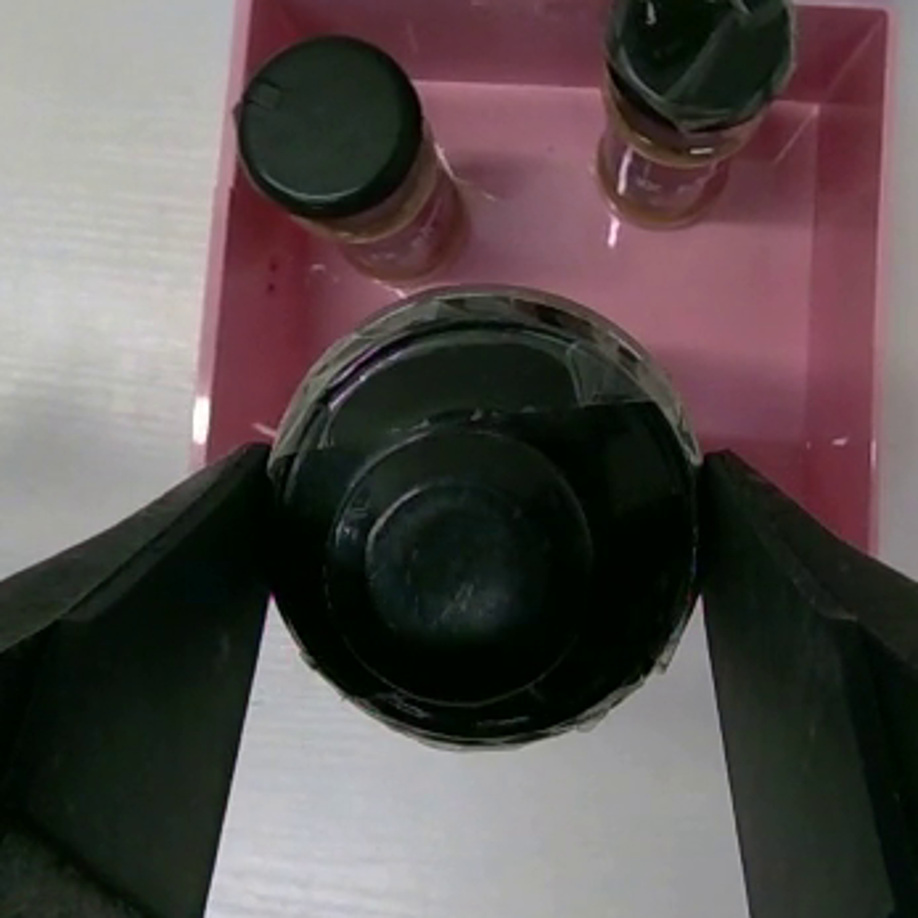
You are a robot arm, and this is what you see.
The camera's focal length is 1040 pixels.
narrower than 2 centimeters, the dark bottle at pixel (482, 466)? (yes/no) no
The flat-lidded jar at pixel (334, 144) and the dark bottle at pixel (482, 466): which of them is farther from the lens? the flat-lidded jar
